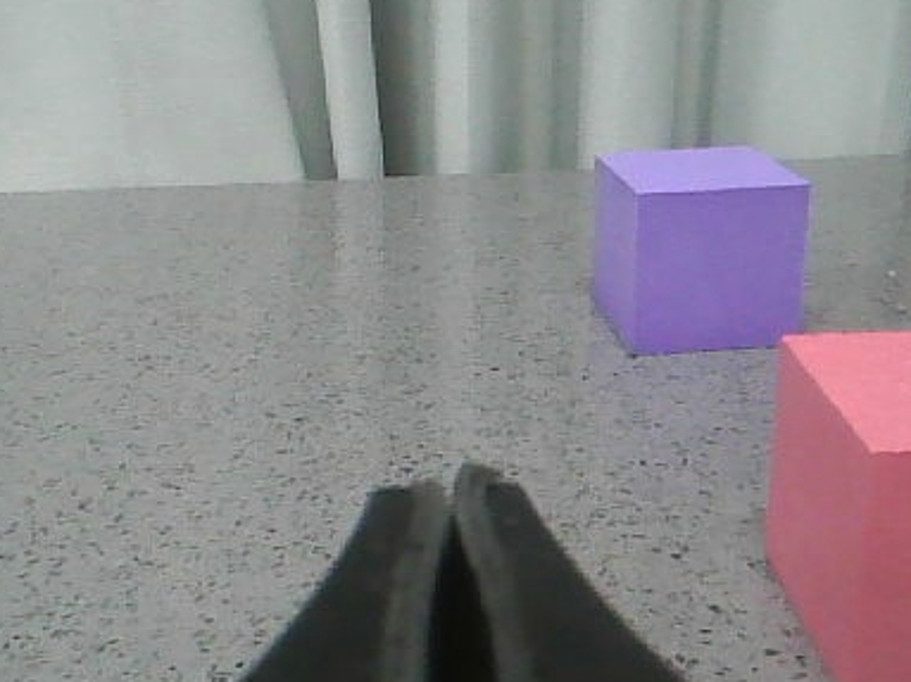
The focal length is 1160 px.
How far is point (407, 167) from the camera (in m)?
0.677
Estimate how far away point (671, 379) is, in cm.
39.2
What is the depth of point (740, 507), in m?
0.314
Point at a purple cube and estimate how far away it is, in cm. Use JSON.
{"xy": [698, 226], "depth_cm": 39.7}
